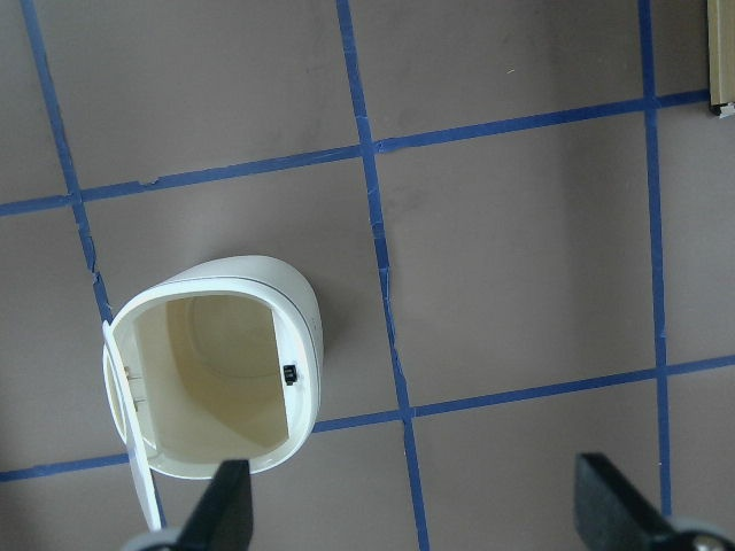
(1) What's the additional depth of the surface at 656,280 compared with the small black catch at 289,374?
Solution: 14.4 cm
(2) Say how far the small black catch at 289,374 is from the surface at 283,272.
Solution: 9.7 cm
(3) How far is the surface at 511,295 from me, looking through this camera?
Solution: 46.6 cm
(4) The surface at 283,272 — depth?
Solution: 39.6 cm
